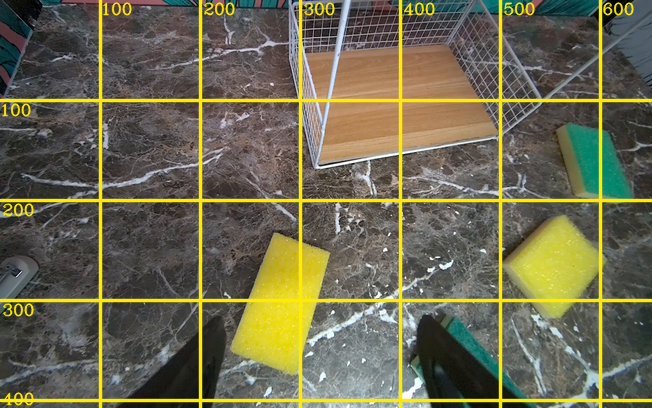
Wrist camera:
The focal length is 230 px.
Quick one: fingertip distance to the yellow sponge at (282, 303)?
around 0.156 m

